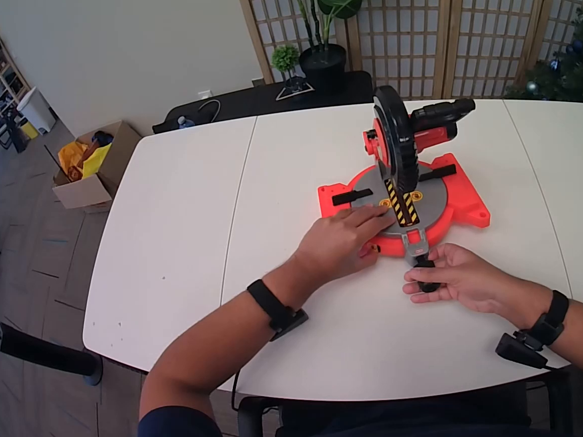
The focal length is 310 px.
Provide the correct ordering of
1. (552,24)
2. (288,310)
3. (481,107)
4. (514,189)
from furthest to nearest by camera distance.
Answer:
(552,24) > (481,107) > (514,189) > (288,310)

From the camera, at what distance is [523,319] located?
0.27 metres

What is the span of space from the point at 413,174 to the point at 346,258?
5.44 inches

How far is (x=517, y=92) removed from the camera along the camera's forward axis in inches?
36.72

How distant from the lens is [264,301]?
376 millimetres

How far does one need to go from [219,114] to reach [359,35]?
2.205 ft

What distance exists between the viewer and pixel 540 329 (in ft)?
0.84

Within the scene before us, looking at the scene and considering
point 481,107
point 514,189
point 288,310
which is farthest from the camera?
point 481,107

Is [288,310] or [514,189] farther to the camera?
[514,189]

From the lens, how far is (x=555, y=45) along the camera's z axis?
81.9 centimetres

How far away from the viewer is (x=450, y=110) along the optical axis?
0.944ft

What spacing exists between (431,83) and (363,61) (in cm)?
32.7

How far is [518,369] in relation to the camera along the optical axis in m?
0.32

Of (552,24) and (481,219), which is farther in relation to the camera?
(552,24)

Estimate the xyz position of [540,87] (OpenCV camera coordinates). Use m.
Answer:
(0.931, -0.504, 0.815)

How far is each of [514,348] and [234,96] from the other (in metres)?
1.38

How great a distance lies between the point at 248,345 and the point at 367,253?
0.708 feet

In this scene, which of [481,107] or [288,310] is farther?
[481,107]

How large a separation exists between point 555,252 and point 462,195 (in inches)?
8.24

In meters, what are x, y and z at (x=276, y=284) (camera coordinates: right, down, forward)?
(-0.021, 0.083, 0.386)

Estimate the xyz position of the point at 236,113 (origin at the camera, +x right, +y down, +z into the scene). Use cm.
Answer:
(-24.8, -43.5, 124.8)

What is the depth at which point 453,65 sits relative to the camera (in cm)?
106.6

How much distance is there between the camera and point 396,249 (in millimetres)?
425
